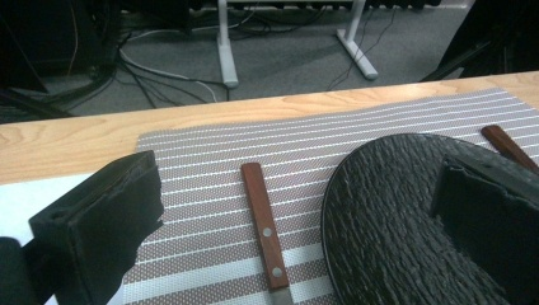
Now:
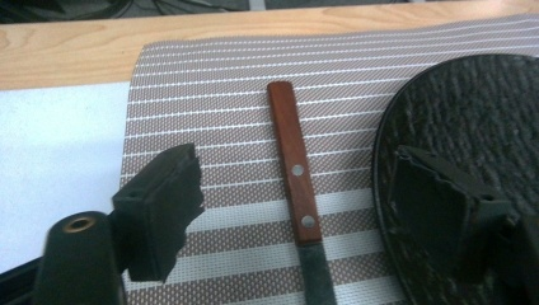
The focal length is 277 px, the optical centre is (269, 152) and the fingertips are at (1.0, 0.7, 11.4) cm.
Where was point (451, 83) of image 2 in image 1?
[377, 156]
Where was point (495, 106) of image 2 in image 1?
[410, 171]
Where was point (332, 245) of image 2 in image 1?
[297, 290]
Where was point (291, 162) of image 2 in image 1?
[262, 225]
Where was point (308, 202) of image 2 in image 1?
[277, 257]
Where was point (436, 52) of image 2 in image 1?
[369, 130]
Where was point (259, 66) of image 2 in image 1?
[234, 149]
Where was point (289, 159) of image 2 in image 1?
[260, 223]
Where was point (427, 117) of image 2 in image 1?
[361, 184]
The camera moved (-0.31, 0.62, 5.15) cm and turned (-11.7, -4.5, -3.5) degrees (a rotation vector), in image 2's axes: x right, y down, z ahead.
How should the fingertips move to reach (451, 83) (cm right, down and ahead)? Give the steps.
Same point in image 1: (377, 156)
Lens distortion: small
Corrected for the turn = (377, 156) rotated by (11.7, 4.5, 3.5) degrees = (406, 106)
Shift in x = 406 − 451 = -45 px
Pixels from centre = 406 − 269 = 137 px
Depth = (focal length × move right − pixels from centre × move ahead) / shift = (277 × (-0.31) − 137 × 5.15) / (-45) = (-85.87 − 705.55) / (-45) = -791.42 / (-45) = 17.6 cm
Right of the camera ≈ 11.7 cm
Down from the camera ≈ -4.5 cm
Offset = (right, down, depth) − fingertips = (11.7, -4.5, 17.6) − (1.0, 0.7, 11.4) = (10.7, -5.2, 6.2) cm
Is that point where the fingertips would close? no
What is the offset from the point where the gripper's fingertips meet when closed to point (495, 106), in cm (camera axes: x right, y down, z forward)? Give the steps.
Same point in image 1: (410, 171)
Lens distortion: small
Corrected for the turn = (410, 171) rotated by (11.7, 4.5, 3.5) degrees = (439, 123)
Shift in x = 439 − 495 = -56 px
Pixels from centre = 439 − 269 = 170 px
Depth = (focal length × move right − pixels from centre × move ahead) / shift = (277 × (-0.31) − 170 × 5.15) / (-56) = (-85.87 − 875.5) / (-56) = -961.37 / (-56) = 17.2 cm
Right of the camera ≈ 14.2 cm
Down from the camera ≈ -2.9 cm
Offset = (right, down, depth) − fingertips = (14.2, -2.9, 17.2) − (1.0, 0.7, 11.4) = (13.2, -3.6, 5.8) cm
Is that point where the fingertips would close? no
